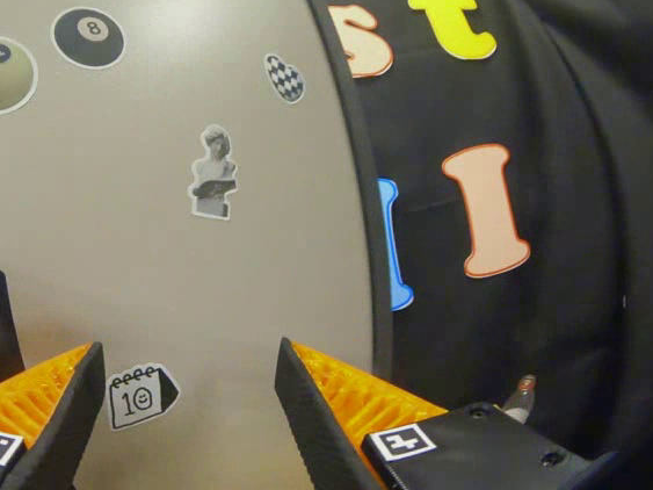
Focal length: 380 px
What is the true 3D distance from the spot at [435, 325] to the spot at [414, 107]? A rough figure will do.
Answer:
~49 cm
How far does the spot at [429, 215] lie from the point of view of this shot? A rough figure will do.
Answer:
~73 cm
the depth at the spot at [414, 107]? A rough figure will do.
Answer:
~72 cm
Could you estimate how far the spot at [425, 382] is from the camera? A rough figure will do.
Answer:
~74 cm
